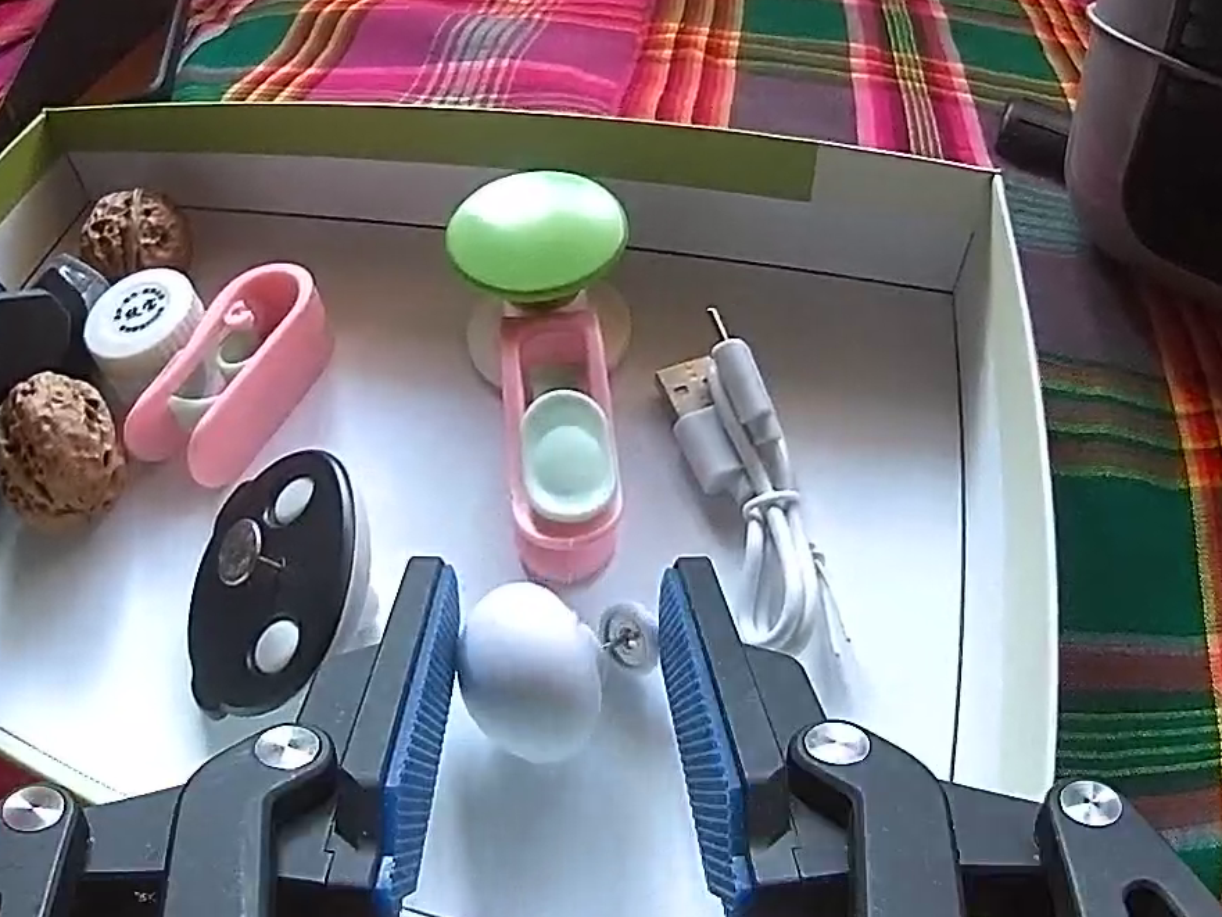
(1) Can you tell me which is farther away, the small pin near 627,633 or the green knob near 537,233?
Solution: It's the green knob.
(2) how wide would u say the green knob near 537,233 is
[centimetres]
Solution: I'd estimate 3.3 cm.
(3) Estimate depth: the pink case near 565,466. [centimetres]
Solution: Approximately 13.2 cm.
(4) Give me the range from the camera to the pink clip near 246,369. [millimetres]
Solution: About 158 mm.
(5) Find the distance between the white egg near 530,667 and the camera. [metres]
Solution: Estimated at 0.109 m.
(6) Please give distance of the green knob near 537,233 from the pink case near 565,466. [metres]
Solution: Best guess: 0.045 m.
